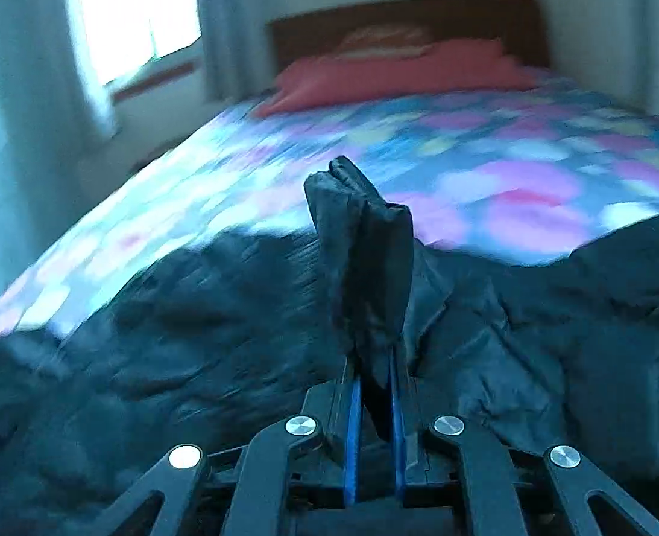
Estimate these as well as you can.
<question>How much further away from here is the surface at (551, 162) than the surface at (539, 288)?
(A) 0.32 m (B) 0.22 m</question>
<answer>(B)</answer>
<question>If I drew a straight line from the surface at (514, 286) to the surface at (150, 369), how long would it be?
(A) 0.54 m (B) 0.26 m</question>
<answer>(B)</answer>
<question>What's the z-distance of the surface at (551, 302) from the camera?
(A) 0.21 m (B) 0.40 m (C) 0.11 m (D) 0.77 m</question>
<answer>(A)</answer>
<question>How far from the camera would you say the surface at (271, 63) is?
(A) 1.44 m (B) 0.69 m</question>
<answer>(A)</answer>
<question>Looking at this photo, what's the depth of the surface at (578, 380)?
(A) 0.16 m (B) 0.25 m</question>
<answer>(A)</answer>
